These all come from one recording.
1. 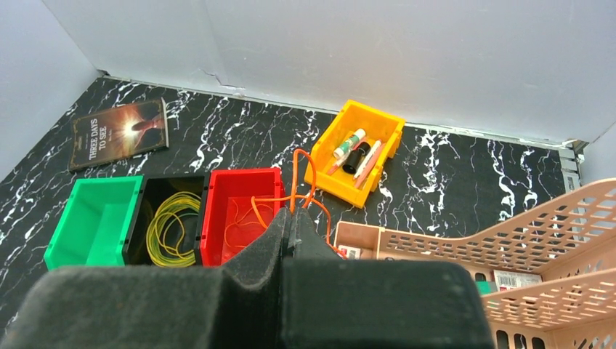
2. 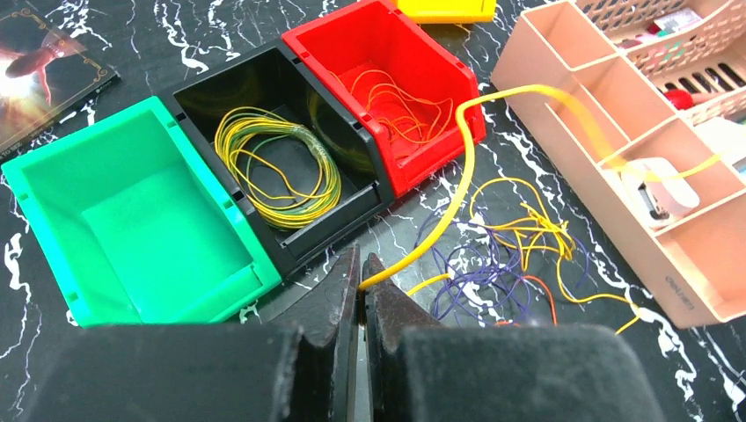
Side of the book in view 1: left.
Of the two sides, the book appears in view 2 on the left.
